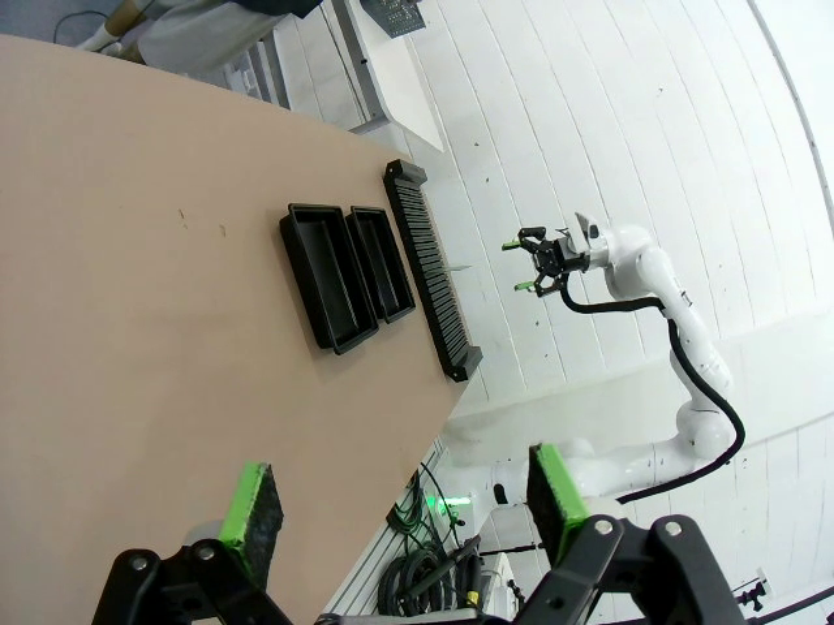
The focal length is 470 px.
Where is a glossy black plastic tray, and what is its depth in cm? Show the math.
Location: (319, 289)
Edges: (306, 204), (351, 348)
Size in pixels = √((351 − 306)² + (348 − 204)²) = 151 px
True size ≈ 19.1 cm
Depth = focal length × true size / size in pixels = 470 × 19.1 / 151 = 59.5 cm
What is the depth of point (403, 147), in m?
2.13
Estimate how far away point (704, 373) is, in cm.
84.0
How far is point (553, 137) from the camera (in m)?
1.96
